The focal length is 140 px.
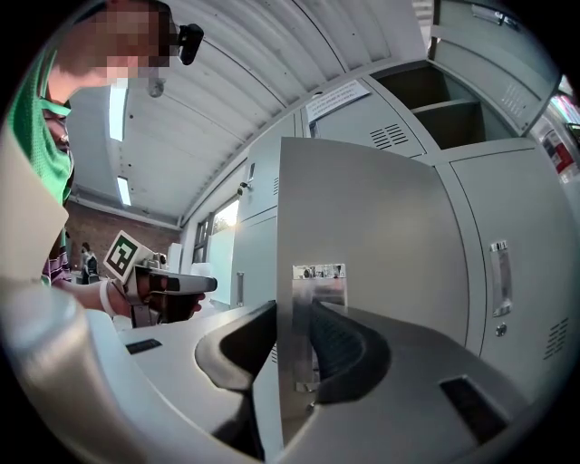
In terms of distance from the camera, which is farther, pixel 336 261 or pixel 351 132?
pixel 351 132

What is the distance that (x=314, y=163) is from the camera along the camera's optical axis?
0.424 ft

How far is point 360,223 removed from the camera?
11.3 cm

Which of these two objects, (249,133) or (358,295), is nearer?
(358,295)

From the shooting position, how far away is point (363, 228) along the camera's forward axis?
4.42 inches

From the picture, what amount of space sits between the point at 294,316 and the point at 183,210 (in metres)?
4.577

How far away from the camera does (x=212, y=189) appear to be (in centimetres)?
231.0

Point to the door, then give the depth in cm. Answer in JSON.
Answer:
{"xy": [381, 227], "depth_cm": 11.2}

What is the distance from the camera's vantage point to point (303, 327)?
0.329 feet

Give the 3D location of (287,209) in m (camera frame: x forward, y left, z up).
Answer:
(0.122, 0.005, 0.022)

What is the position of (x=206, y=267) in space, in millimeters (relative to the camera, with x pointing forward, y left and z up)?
(1424, 1022, -387)

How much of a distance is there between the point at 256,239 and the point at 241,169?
5.792 feet

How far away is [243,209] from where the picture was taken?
0.488 meters

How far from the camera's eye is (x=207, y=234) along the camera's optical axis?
2.889 m

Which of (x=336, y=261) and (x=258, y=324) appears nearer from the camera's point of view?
(x=258, y=324)

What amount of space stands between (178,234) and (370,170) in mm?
5103

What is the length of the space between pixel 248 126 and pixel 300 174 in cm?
190.4

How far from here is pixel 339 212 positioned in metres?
0.117
